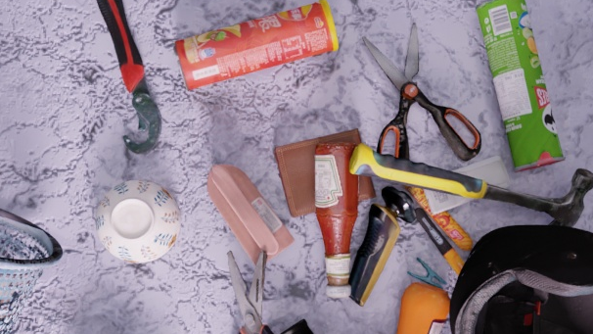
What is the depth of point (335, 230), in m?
1.160
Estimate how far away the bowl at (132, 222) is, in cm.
119.5
